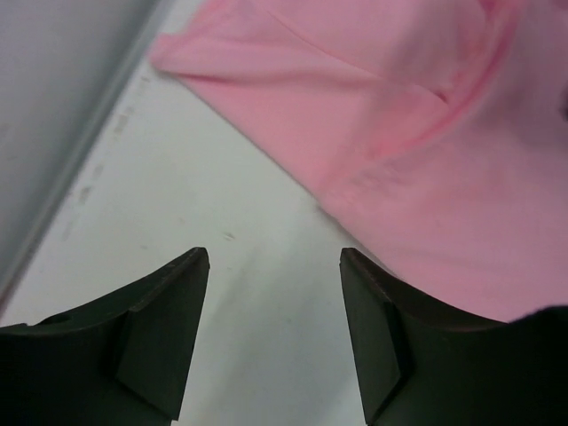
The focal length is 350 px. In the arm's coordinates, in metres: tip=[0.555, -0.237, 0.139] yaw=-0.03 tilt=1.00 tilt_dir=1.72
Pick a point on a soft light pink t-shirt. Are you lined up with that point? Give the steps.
Soft light pink t-shirt: at (426, 133)
Where the gripper would land if lowered straight down: (321, 252)
Gap right in the image ≈ 0.079 m
Gap up in the image ≈ 0.084 m
Image right, in the arm's axes = (cos(yaw), sin(yaw)) = (cos(-0.03), sin(-0.03)) = (1.000, -0.030)
Image up, in the arm's axes = (-sin(yaw), cos(yaw)) = (0.030, 1.000)
Move = gap right × image right + gap up × image up = 0.079 × (1.000, -0.030) + 0.084 × (0.030, 1.000) = (0.082, 0.082) m
New position = tip + move = (0.555, -0.237) + (0.082, 0.082) = (0.637, -0.155) m
Distance to move = √(0.082² + 0.082²) = 0.116 m
Lined up (within 0.02 m)? 0.116 ≥ 0.02, so no
